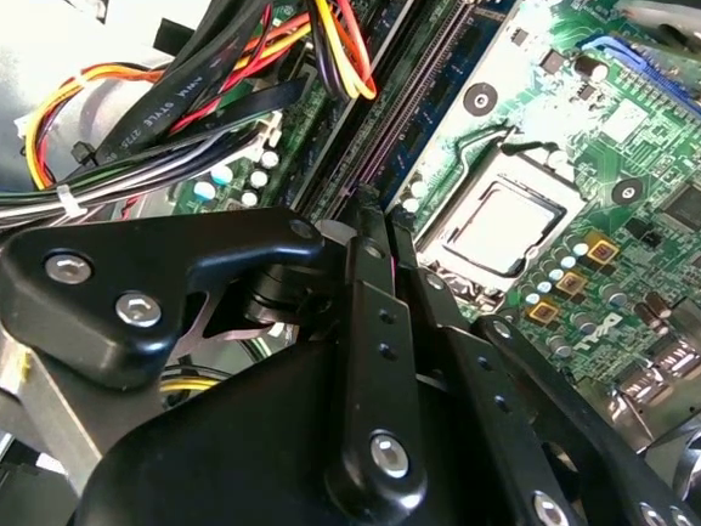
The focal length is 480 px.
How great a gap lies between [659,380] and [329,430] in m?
0.239

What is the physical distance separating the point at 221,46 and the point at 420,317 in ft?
0.240

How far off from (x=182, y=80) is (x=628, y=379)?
25.5 centimetres

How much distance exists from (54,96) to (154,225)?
0.104 metres

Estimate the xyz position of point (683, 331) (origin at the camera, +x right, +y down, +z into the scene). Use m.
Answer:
(0.157, 0.032, 0.230)

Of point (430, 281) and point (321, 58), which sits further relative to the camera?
point (430, 281)

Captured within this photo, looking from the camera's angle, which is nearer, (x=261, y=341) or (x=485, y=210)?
(x=485, y=210)

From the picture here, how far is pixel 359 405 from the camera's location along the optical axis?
0.070 metres

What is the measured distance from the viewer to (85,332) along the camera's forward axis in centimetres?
6.4

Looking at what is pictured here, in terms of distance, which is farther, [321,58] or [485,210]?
[485,210]

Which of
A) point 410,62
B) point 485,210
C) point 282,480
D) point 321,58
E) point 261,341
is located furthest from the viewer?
point 261,341

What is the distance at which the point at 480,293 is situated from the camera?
0.696 ft

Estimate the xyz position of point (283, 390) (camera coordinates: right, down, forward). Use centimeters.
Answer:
(-1.0, 2.0, 7.6)

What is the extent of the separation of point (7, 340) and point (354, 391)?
5.1cm

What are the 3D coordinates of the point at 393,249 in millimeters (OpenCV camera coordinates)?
(12, -4, 142)

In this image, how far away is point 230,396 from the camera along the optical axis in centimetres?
7.0

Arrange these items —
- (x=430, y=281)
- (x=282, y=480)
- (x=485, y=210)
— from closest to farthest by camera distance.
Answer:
(x=282, y=480) < (x=430, y=281) < (x=485, y=210)

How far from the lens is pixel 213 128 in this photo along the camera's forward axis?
11.7 cm

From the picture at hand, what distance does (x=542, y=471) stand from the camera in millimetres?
73

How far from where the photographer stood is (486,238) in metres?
0.194

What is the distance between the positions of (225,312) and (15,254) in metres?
0.049

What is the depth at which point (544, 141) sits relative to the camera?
17.7cm

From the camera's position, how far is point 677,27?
117 millimetres
